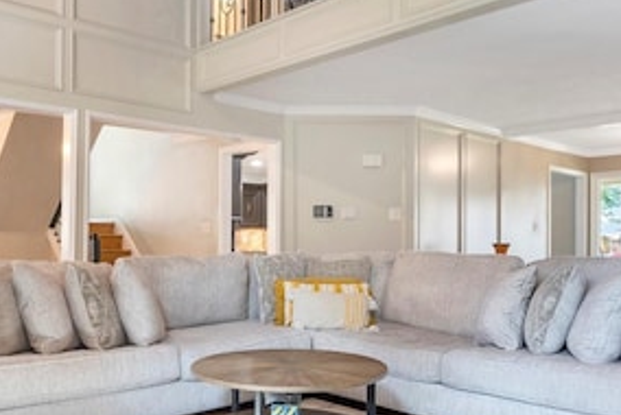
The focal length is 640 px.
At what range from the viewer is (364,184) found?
654cm

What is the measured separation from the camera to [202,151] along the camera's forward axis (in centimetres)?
727

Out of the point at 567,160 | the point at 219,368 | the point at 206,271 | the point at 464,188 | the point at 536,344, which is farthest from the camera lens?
the point at 567,160

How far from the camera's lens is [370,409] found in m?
2.80

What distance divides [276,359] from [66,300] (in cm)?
119

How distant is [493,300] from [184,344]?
1.65m

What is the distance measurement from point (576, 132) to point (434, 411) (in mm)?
5501

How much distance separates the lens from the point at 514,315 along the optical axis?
3314 mm

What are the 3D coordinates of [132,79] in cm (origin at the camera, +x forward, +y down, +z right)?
(525, -103, -146)

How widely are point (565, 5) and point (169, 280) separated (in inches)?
110

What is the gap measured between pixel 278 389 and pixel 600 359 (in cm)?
152

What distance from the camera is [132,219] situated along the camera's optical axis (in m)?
8.21

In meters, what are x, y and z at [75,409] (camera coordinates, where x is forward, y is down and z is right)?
(2.86, 0.93, -1.08)

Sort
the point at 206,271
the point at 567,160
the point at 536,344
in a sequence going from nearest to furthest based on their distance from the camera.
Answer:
the point at 536,344 < the point at 206,271 < the point at 567,160

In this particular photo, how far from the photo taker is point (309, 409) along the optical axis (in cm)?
314

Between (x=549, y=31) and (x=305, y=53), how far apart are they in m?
1.61

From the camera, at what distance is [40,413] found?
2.74 m

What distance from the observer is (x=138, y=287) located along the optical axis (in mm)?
3397

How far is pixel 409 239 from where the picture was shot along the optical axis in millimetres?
6546

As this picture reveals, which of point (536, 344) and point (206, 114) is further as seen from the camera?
point (206, 114)

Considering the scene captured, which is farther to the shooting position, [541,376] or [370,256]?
[370,256]

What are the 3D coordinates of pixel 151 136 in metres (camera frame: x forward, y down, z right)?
(7.97, -0.87, -1.98)

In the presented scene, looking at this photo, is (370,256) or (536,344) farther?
(370,256)
